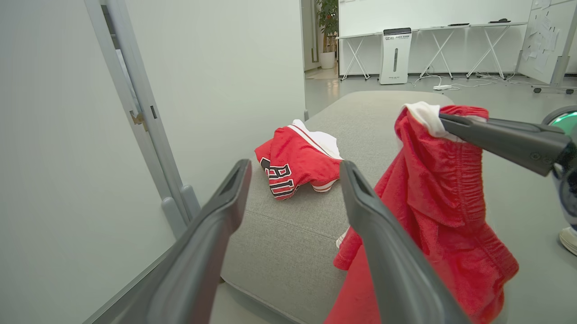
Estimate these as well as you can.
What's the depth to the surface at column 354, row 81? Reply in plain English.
The camera sees the surface at column 354, row 81 at a depth of 3842 millimeters.

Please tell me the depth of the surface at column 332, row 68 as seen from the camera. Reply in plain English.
The surface at column 332, row 68 sits 4499 millimeters from the camera.

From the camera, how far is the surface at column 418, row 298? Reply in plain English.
Measured from the camera, the surface at column 418, row 298 is 52 millimeters away.

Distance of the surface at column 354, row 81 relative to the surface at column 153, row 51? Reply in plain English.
Going straight from the surface at column 153, row 51 to the surface at column 354, row 81 covers 3749 millimeters.

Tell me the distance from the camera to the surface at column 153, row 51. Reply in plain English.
The surface at column 153, row 51 lies at roughly 557 millimeters from the camera.

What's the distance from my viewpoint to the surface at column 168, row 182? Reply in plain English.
The image puts the surface at column 168, row 182 at a depth of 646 millimeters.

